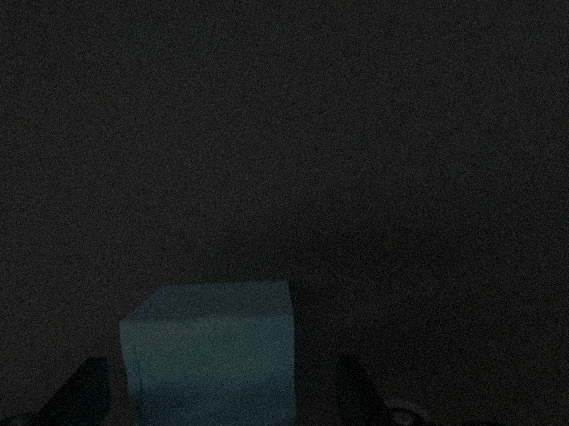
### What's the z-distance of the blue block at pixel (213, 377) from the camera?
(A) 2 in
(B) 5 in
B

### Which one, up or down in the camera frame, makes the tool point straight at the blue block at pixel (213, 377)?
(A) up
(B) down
A

